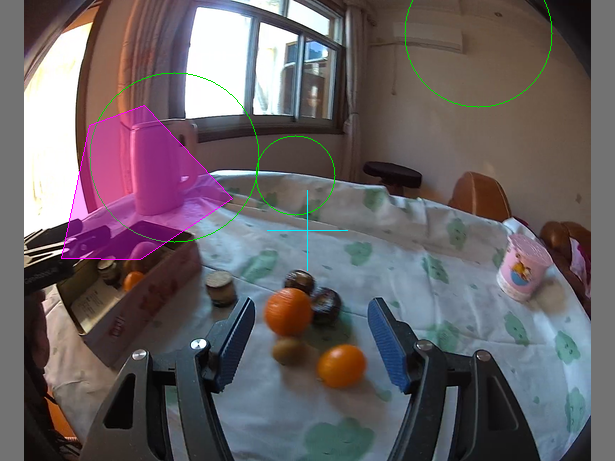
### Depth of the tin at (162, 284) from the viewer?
Roughly 20.1 centimeters

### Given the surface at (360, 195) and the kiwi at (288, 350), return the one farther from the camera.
The surface at (360, 195)

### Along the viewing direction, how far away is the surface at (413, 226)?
Roughly 35.6 centimeters

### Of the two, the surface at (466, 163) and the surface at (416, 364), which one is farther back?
The surface at (466, 163)

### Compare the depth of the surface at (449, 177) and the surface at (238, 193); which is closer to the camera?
The surface at (238, 193)

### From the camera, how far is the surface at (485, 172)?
Roughly 163.1 centimeters

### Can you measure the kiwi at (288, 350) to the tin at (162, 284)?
Roughly 15.9 centimeters

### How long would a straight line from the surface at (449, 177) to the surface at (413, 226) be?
Roughly 215.1 centimeters

